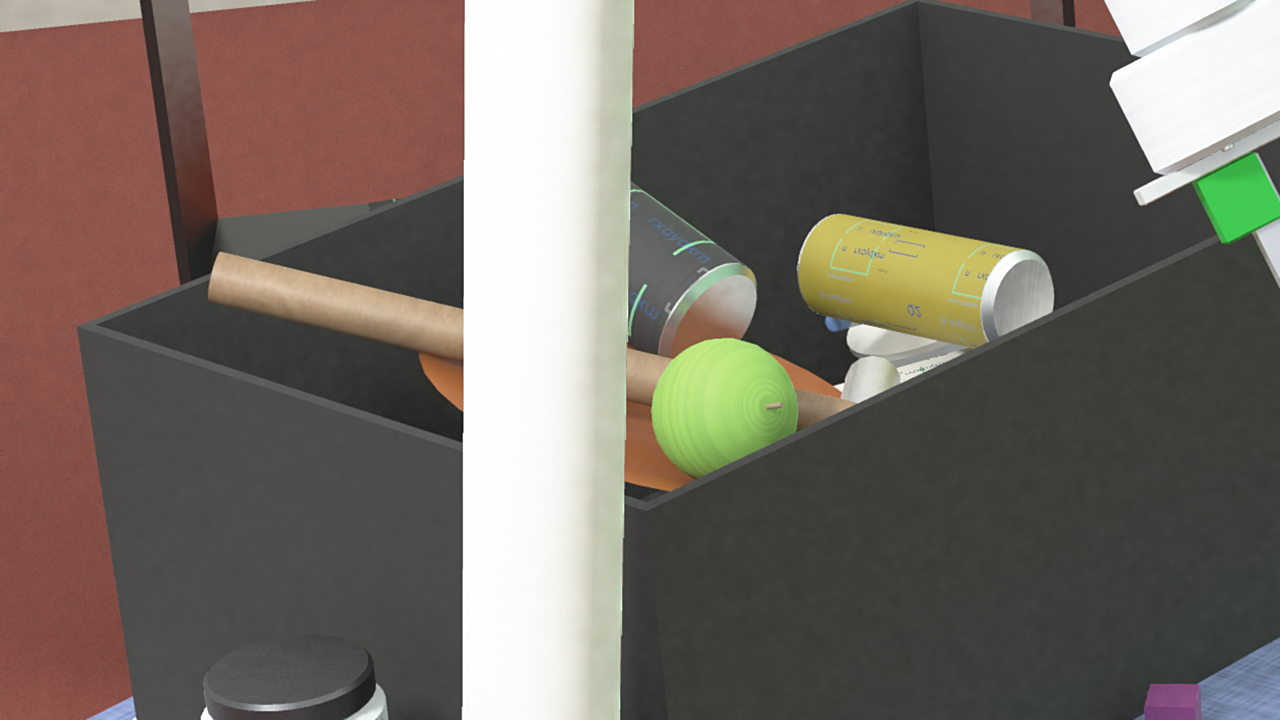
Say how far the can near (921,281) is from the spot at pixel (984,233). Give it in m. Answer: 0.34 meters
Is the camera closer to the spot at pixel (279,590) than to the spot at pixel (1108,193)? Reply YES or NO. Answer: YES
is the spot at pixel (984,233) more distant from the lens than the spot at pixel (989,561)
Reply YES or NO. Answer: YES
What is the distance between the camera and the can near (921,281), in m? Answer: 2.23 meters
I want to know how far the spot at pixel (989,561) is from the spot at pixel (1108,193). Give it in m. Answer: 0.47 meters
Give the depth of the spot at pixel (430,550) relative to the camera. Give it in m. Answer: 2.02 meters
How far back from the lens is the spot at pixel (1266,434), in m? Answer: 2.19 meters
